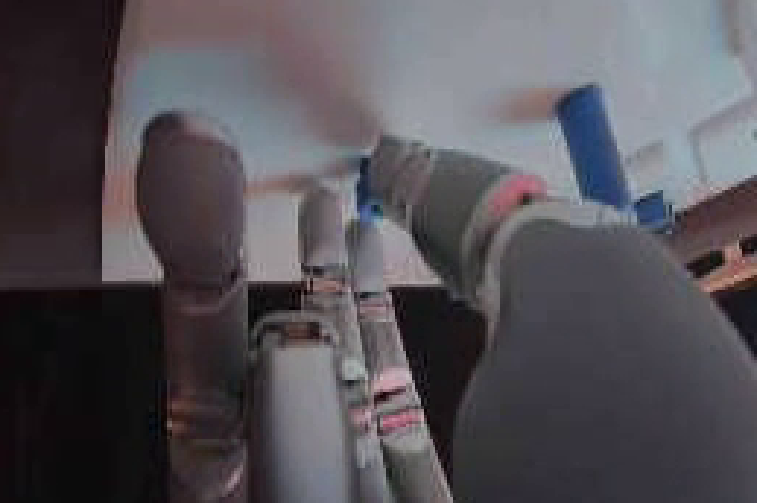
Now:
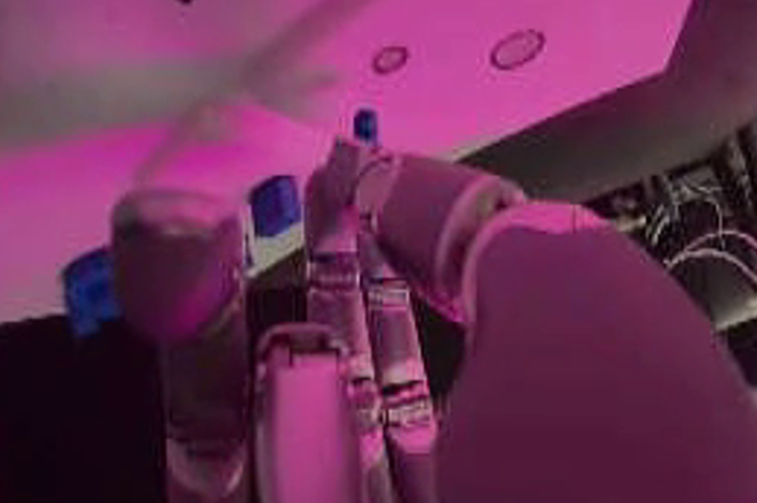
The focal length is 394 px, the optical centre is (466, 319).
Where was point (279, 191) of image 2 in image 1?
[662, 198]
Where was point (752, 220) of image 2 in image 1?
out of view
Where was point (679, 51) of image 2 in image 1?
out of view
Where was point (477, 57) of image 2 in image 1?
out of view
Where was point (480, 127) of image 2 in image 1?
out of view
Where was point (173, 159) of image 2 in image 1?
[624, 166]
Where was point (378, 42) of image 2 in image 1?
out of view
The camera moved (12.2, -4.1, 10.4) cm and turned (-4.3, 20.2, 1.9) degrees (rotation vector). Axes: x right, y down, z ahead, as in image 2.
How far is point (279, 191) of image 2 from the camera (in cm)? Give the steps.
Same point in image 1: (662, 198)
Lens distortion: too large to triangulate
Estimated depth: about 16.0 cm
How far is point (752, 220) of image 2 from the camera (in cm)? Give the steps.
Same point in image 1: out of view, so can't triangulate
Estimated depth: about 52.5 cm
